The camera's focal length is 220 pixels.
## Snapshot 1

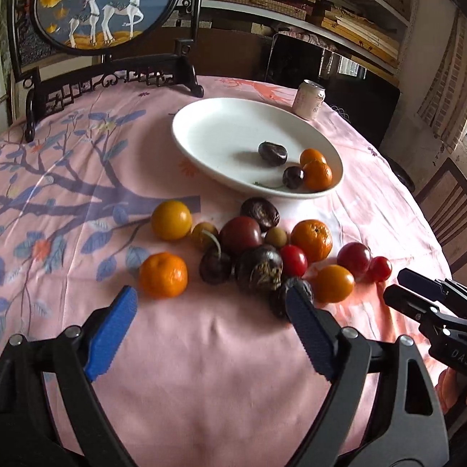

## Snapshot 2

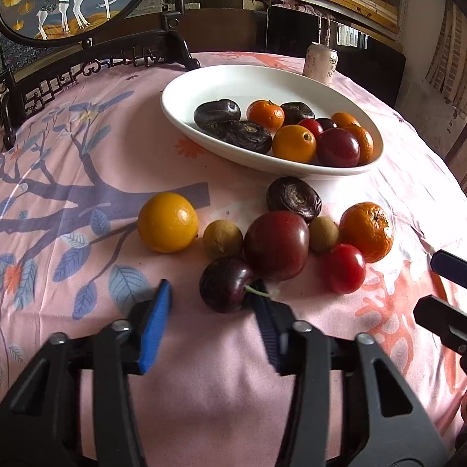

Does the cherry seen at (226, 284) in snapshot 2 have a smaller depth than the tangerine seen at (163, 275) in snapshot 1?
Yes.
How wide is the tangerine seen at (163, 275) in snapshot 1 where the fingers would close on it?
Approx. 3.8 cm.
